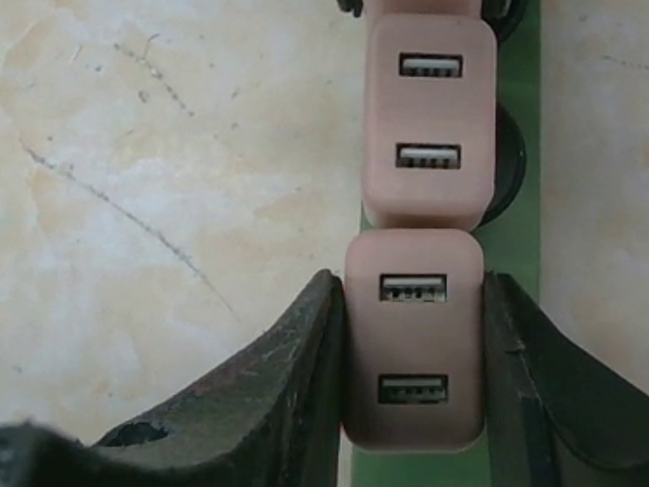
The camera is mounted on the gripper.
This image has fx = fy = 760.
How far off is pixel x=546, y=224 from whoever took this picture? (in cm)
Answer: Approximately 22.0 centimeters.
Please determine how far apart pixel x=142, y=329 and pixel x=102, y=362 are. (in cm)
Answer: Just about 1.5 centimeters.
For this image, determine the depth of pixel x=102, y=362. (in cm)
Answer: Its depth is about 23.2 centimeters.
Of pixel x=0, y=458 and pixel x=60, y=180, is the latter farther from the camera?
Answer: yes
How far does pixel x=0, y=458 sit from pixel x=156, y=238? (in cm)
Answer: Straight line: 19.9 centimeters.
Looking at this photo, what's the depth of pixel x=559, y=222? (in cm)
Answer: 21.9 centimeters, roughly.
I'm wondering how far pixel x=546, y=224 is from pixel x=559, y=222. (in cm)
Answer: I get 0.4 centimeters.
